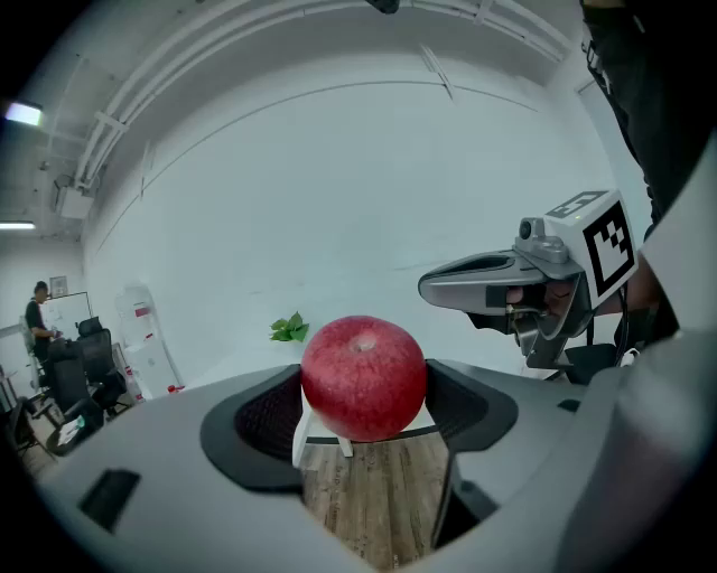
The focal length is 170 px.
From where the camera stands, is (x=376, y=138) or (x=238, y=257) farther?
(x=238, y=257)

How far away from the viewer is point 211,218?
0.729 m

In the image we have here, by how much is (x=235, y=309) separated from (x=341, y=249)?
0.660 meters

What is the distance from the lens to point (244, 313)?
0.791m

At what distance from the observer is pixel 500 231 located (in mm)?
690

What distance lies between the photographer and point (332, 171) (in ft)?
2.241

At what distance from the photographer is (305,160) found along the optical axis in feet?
2.221

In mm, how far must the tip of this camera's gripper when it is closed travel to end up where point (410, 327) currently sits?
713

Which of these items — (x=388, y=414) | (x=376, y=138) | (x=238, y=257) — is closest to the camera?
(x=388, y=414)

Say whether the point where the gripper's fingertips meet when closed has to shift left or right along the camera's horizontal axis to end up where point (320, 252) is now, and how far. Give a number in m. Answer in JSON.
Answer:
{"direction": "left", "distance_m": 0.182}

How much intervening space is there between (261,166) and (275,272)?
1.833ft

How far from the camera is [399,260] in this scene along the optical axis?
2.396ft

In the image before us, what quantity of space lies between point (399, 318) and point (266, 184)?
0.920 m

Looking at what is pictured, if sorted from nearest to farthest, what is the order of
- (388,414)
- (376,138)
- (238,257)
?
(388,414) → (376,138) → (238,257)

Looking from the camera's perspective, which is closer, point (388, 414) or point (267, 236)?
point (388, 414)

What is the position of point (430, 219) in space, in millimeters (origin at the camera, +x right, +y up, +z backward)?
(319, 292, -700)

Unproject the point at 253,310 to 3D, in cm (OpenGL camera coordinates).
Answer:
(-54.9, -13.5, -78.6)

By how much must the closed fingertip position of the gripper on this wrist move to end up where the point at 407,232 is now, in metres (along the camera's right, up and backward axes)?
(0.201, 0.285, -0.602)

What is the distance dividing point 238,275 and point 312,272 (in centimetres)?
41.5

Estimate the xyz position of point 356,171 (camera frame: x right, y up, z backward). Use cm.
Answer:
(-1.4, 51.0, -67.9)

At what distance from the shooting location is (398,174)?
0.673m

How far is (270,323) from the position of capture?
2.594 feet

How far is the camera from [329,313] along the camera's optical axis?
77.2cm

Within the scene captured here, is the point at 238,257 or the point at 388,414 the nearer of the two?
the point at 388,414

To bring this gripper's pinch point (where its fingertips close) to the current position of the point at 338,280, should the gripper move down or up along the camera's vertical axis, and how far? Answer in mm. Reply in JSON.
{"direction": "up", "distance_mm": 72}

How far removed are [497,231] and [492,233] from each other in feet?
0.132

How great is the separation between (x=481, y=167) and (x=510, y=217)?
0.988 ft
